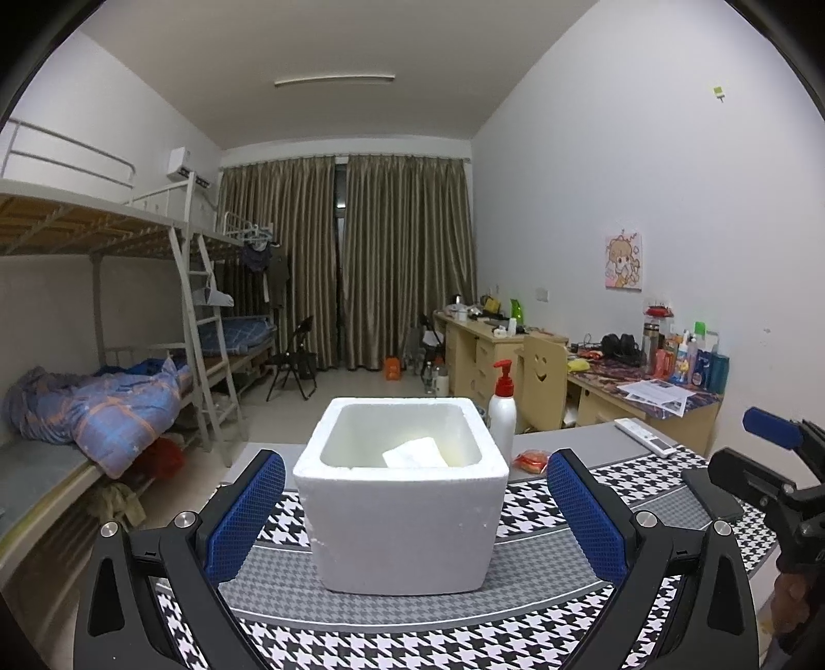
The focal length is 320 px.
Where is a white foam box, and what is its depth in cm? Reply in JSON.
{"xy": [402, 511], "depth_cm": 23.2}
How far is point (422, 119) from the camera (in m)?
3.00
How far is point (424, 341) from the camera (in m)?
3.35
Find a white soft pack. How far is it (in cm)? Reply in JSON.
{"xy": [414, 452], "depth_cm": 35.7}
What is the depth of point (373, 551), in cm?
24.3
